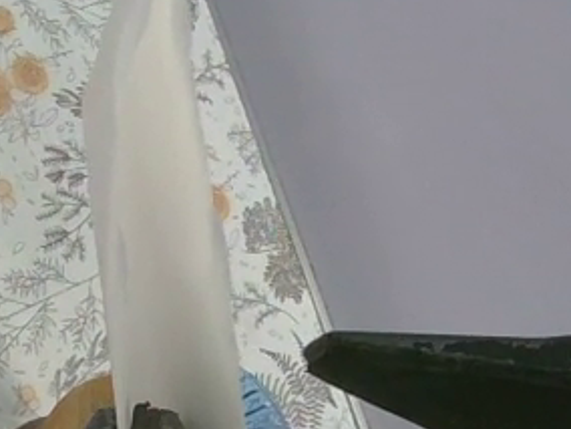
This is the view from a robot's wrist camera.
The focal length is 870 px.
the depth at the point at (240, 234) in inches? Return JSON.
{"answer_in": 27.3}
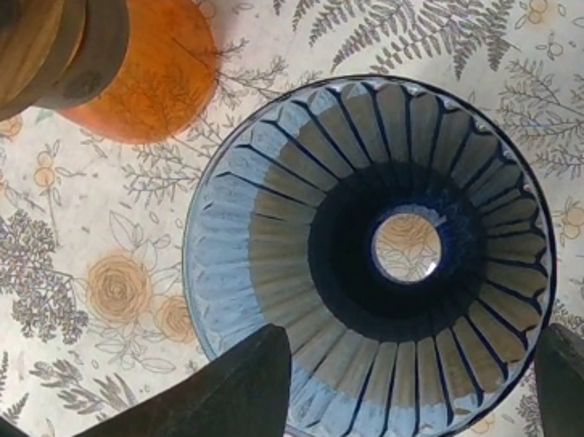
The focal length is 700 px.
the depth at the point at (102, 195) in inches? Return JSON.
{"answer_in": 16.6}
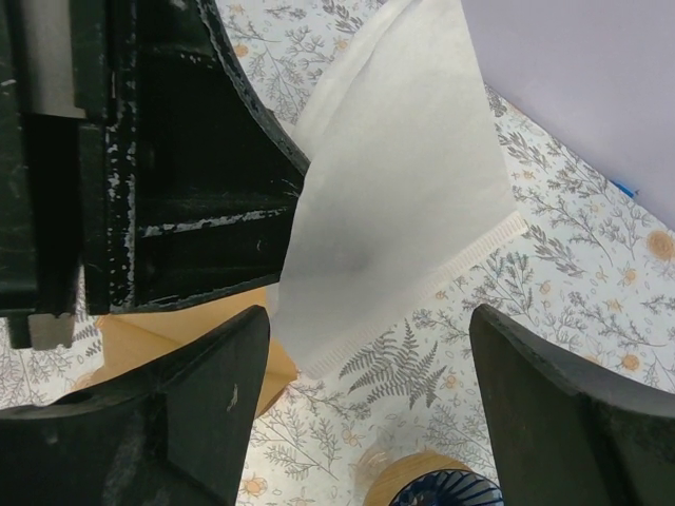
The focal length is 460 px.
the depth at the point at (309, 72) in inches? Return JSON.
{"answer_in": 23.4}
